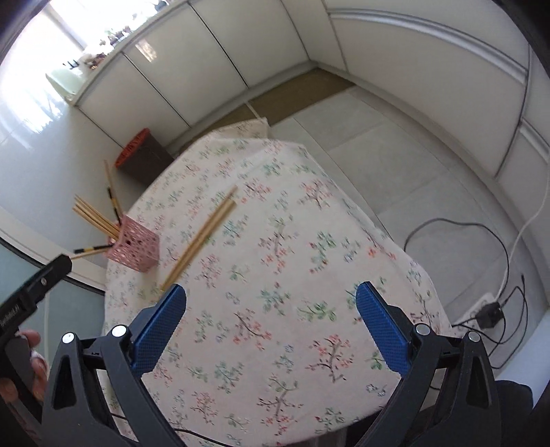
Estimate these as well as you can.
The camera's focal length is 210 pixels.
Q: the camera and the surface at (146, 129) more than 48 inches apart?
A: nope
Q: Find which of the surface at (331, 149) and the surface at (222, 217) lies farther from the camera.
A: the surface at (331, 149)
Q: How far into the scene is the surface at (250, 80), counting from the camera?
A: 38.3 inches
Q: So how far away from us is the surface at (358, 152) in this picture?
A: 24.6 inches
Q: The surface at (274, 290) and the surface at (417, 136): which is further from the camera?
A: the surface at (417, 136)
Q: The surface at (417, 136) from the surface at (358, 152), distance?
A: 9.3 inches
